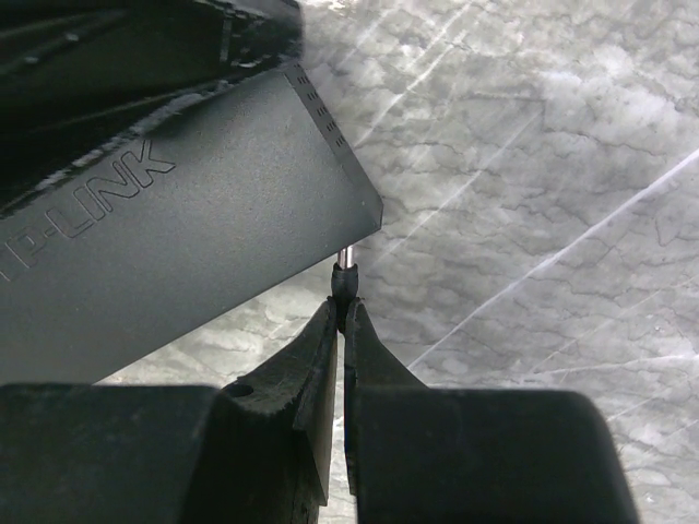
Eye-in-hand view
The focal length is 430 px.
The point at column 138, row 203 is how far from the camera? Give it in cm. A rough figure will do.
12 centimetres
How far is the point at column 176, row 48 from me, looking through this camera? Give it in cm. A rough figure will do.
8 centimetres
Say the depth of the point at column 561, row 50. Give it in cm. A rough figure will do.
12 centimetres
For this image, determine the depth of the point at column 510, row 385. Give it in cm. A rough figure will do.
17 centimetres
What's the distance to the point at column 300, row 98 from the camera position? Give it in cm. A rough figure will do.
11 centimetres
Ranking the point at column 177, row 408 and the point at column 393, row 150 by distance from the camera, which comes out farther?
the point at column 393, row 150
